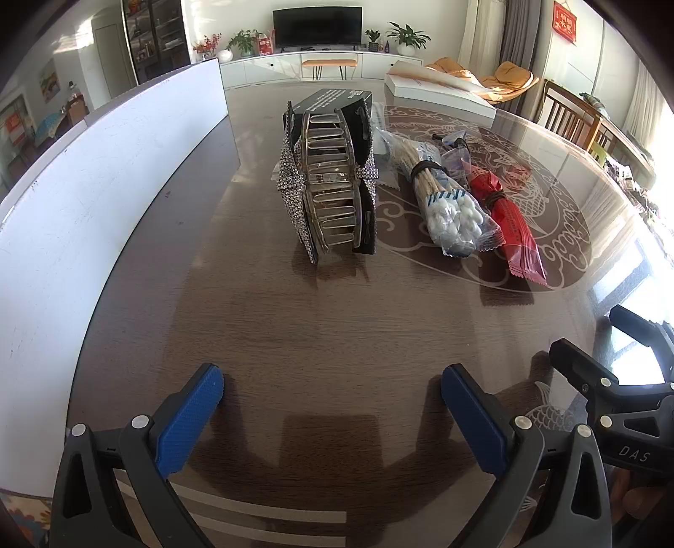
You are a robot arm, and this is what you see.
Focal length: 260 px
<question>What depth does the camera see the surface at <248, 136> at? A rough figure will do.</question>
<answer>249 millimeters</answer>
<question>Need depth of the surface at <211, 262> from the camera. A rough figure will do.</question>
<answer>149 millimeters</answer>
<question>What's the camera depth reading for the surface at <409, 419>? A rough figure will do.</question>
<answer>101 millimeters</answer>
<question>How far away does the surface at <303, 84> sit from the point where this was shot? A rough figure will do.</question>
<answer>396 millimeters</answer>
